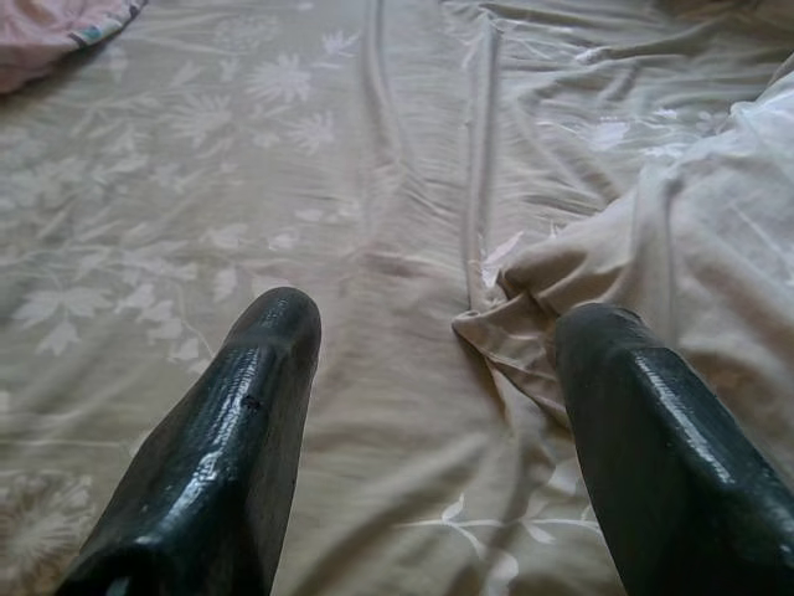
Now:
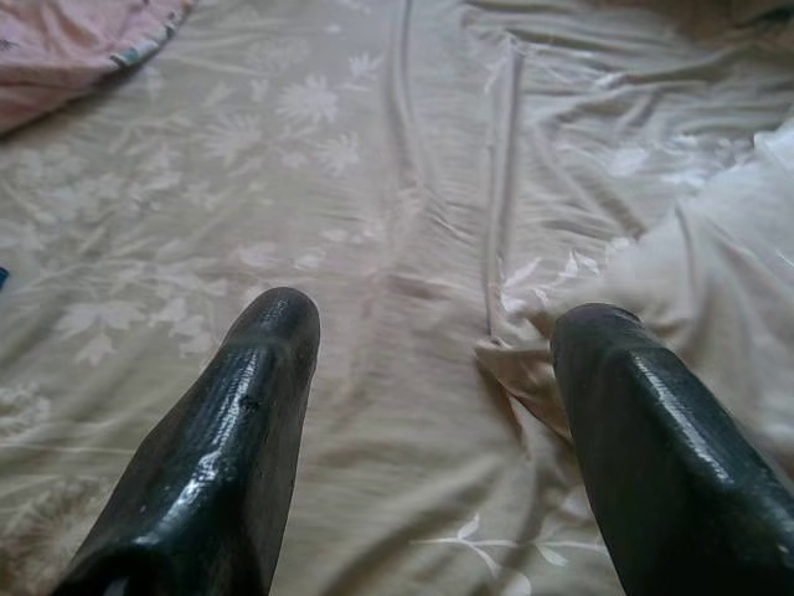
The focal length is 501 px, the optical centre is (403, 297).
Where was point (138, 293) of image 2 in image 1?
[103, 279]
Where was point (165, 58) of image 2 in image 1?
[129, 39]
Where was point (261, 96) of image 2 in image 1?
[231, 75]
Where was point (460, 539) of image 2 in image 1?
[445, 521]
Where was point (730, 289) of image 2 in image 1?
[715, 254]
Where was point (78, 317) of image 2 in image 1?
[40, 305]
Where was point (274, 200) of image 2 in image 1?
[246, 181]
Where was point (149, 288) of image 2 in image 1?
[115, 274]
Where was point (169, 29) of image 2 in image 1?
[132, 7]
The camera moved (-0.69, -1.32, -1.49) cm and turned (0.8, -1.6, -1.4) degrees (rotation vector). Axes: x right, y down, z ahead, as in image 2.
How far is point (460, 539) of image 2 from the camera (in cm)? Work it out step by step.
In image 1: (445, 521)
Lens distortion: small
With the camera's turn undone = (445, 521) rotated by (-0.8, 1.6, 1.4) degrees = (454, 531)
Shift in y = 531 - 539 = -8 px, too small to triangulate
Depth by eye ≈ 34.7 cm
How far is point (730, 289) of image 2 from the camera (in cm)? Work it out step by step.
In image 1: (715, 254)
Lens distortion: small
With the camera's turn undone = (715, 254) rotated by (-0.8, 1.6, 1.4) degrees = (735, 268)
Shift in y = 268 - 289 = -21 px
Pixels from centre = 268 - 297 = -29 px
Depth = (focal length × move down - pixels from centre × move ahead) / shift = (501 × (-1.32) - (-29) × (-1.49)) / (-21) = (-661.32 - 43.21) / (-21) = -704.53 / (-21) = 33.5 cm
